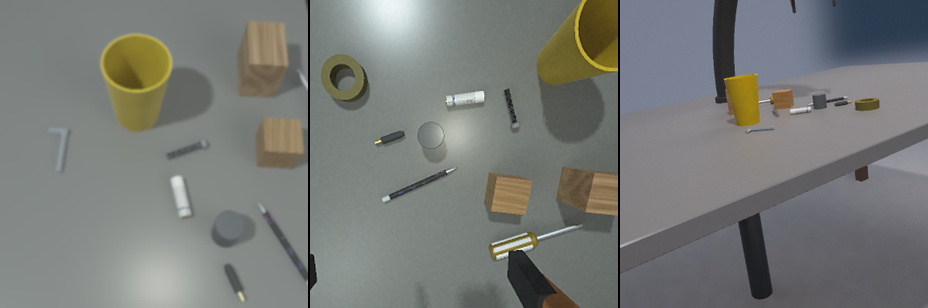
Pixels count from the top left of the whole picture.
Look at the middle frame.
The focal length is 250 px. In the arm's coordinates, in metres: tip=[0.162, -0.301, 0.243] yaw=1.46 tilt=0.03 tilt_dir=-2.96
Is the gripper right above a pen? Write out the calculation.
Pen: at (417, 184)
Spot straight below the gripper: (425, 184)
Error right in the picture ≈ -0.011 m
Error up in the picture ≈ 0.000 m
Picture right, in the arm's axes = (cos(yaw), sin(yaw)) = (cos(1.46), sin(1.46)) = (0.111, 0.994)
Picture up, in the arm's axes = (-sin(yaw), cos(yaw)) = (-0.994, 0.111)
Move = error right × picture right + error up × picture up = -0.011 × (0.111, 0.994) + 0.000 × (-0.994, 0.111) = (-0.001, -0.011) m
Target = tip + move = (0.162, -0.301) + (-0.001, -0.011) = (0.161, -0.312) m
Length of the move = √((-0.001)² + (-0.011)²) = 0.011 m
Lined up (within 0.02 m)? 0.011 < 0.02, so yes
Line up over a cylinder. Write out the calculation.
Cylinder: at (430, 135)
Spot straight below the gripper: (425, 184)
Error right in the picture ≈ 0.009 m
Error up in the picture ≈ 0.067 m
Picture right, in the arm's axes = (cos(yaw), sin(yaw)) = (cos(1.46), sin(1.46)) = (0.111, 0.994)
Picture up, in the arm's axes = (-sin(yaw), cos(yaw)) = (-0.994, 0.111)
Move = error right × picture right + error up × picture up = 0.009 × (0.111, 0.994) + 0.067 × (-0.994, 0.111) = (-0.066, 0.016) m
Target = tip + move = (0.162, -0.301) + (-0.066, 0.016) = (0.096, -0.285) m
Length of the move = √((-0.066)² + 0.016²) = 0.068 m
Lined up to begin with (within 0.02 m)? 0.068 ≥ 0.02, so no
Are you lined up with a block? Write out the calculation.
Block: at (507, 193)
Spot straight below the gripper: (425, 184)
Error right in the picture ≈ 0.106 m
Error up in the picture ≈ -0.006 m
Picture right, in the arm's axes = (cos(yaw), sin(yaw)) = (cos(1.46), sin(1.46)) = (0.111, 0.994)
Picture up, in the arm's axes = (-sin(yaw), cos(yaw)) = (-0.994, 0.111)
Move = error right × picture right + error up × picture up = 0.106 × (0.111, 0.994) + (-0.006) × (-0.994, 0.111) = (0.018, 0.105) m
Target = tip + move = (0.162, -0.301) + (0.018, 0.105) = (0.180, -0.196) m
Length of the move = √(0.018² + 0.105²) = 0.107 m
Lined up (within 0.02 m)? 0.107 ≥ 0.02, so no
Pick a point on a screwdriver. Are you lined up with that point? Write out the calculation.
Screwdriver: at (524, 241)
Spot straight below the gripper: (425, 184)
Error right in the picture ≈ 0.140 m
Error up in the picture ≈ -0.081 m
Picture right, in the arm's axes = (cos(yaw), sin(yaw)) = (cos(1.46), sin(1.46)) = (0.111, 0.994)
Picture up, in the arm's axes = (-sin(yaw), cos(yaw)) = (-0.994, 0.111)
Move = error right × picture right + error up × picture up = 0.140 × (0.111, 0.994) + (-0.081) × (-0.994, 0.111) = (0.096, 0.130) m
Target = tip + move = (0.162, -0.301) + (0.096, 0.130) = (0.258, -0.171) m
Length of the move = √(0.096² + 0.130²) = 0.162 m
Lined up (within 0.02 m)? 0.162 ≥ 0.02, so no
